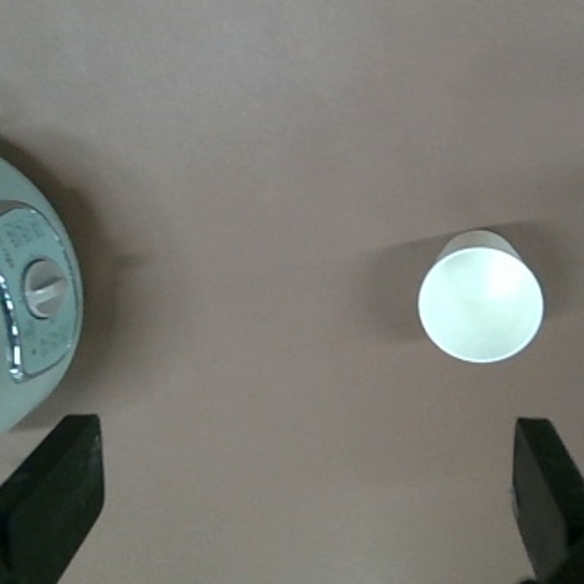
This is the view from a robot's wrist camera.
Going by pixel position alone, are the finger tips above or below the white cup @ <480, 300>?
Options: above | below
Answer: below
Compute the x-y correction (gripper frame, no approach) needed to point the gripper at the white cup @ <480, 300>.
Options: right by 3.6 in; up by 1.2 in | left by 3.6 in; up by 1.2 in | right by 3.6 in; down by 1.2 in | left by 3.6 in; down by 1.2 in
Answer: right by 3.6 in; down by 1.2 in
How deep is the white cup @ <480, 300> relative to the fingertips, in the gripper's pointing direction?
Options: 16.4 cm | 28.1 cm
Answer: 28.1 cm
